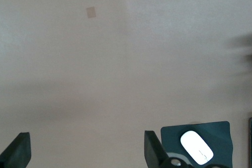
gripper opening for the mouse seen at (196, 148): 6 centimetres.
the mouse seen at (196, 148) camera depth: 55 centimetres.
